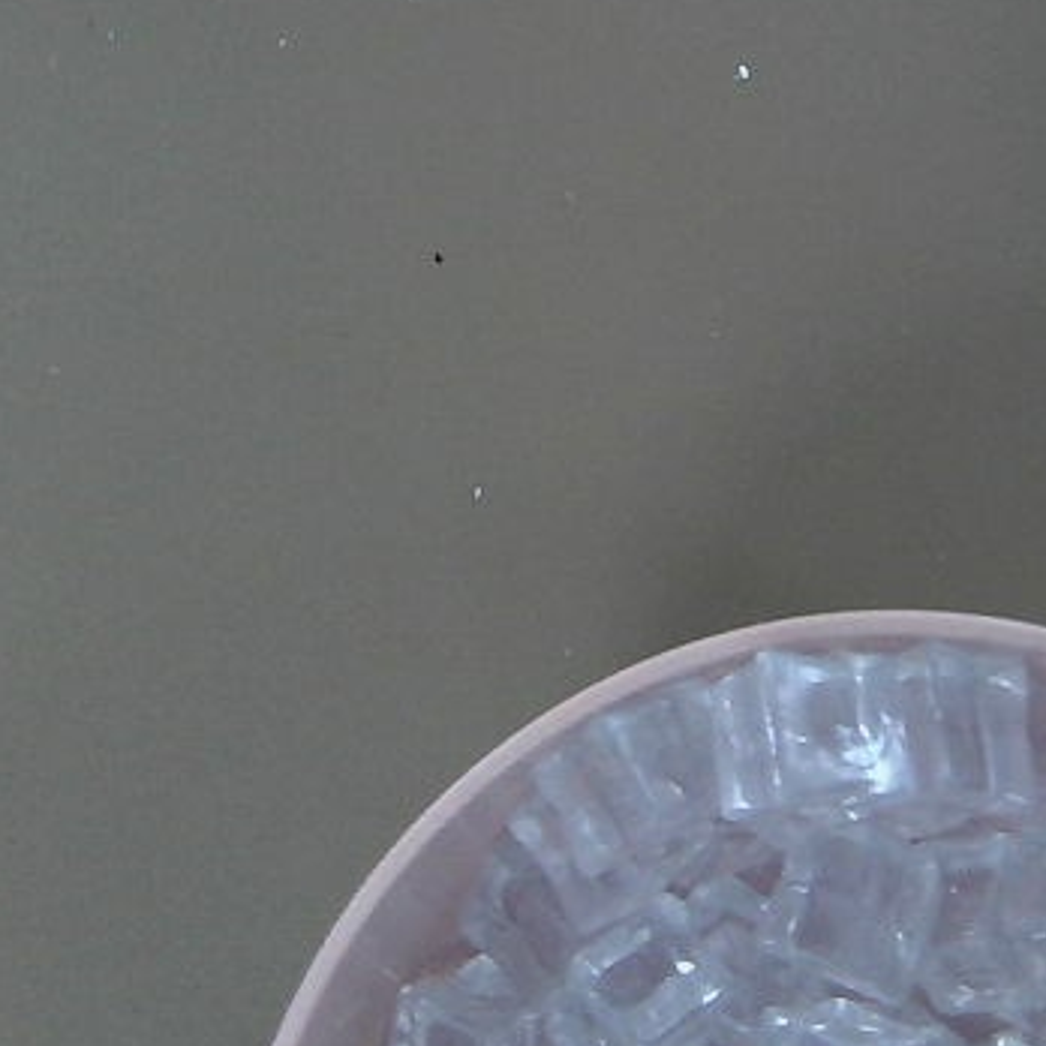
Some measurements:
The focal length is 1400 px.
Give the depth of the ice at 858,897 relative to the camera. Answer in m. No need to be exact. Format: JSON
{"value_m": 0.23}

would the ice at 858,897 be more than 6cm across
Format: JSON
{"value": false}

